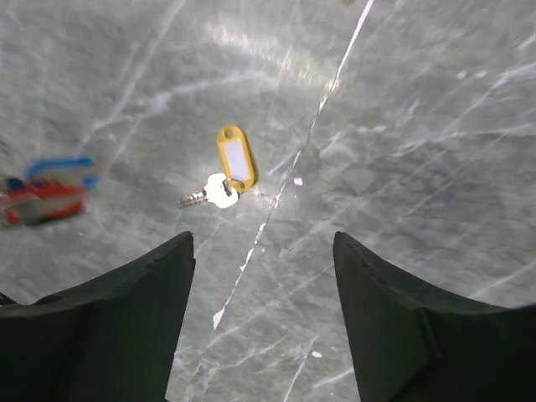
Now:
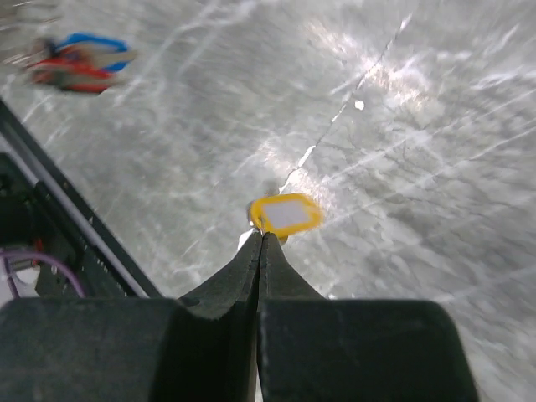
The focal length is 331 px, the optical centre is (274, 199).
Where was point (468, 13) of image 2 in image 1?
[376, 92]
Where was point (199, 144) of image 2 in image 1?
[148, 238]
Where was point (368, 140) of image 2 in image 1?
[313, 212]
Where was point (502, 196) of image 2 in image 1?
[437, 242]
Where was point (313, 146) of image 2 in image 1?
[264, 224]
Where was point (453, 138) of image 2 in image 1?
[387, 200]
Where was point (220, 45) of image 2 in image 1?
[144, 139]
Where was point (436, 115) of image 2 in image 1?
[369, 182]
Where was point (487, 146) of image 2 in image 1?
[416, 202]
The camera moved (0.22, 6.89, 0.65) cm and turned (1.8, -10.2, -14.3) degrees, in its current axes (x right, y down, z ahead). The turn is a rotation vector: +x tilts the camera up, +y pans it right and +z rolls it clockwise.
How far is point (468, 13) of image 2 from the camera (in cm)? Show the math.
Match in image 1: (376, 92)
Lens distortion: small
With the camera's turn undone = (376, 92) rotated by (-1.8, 10.2, 14.3) degrees = (468, 133)
Parallax in y = 133 - 13 = 120 px
Pixels from centre = 133 - 199 = -66 px
Depth = (focal length · move down - pixels from centre · move ahead) / parallax = (331 · 6.89 - (-66) · 0.65) / 120 = (2280.59 - (-42.9)) / 120 = 2323.49 / 120 = 19.4 cm
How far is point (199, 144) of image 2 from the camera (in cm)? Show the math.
Match in image 1: (148, 238)
Lens distortion: small
With the camera's turn undone = (148, 238) rotated by (-1.8, 10.2, 14.3) degrees = (204, 223)
Parallax in y = 223 - 144 = 79 px
Pixels from centre = 223 - 199 = 24 px
Depth = (focal length · move down - pixels from centre · move ahead) / parallax = (331 · 6.89 - 24 · 0.65) / 79 = (2280.59 - 15.6) / 79 = 2264.99 / 79 = 28.7 cm
